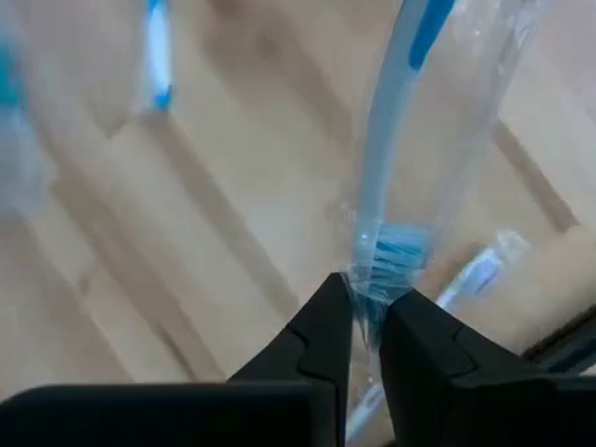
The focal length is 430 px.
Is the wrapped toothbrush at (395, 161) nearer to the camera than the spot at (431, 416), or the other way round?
spot at (431, 416)

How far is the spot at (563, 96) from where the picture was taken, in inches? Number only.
10.0

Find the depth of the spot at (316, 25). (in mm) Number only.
281

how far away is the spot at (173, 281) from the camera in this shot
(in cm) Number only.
30.0

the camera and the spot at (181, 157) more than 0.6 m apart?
no

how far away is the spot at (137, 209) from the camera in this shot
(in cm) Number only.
30.4

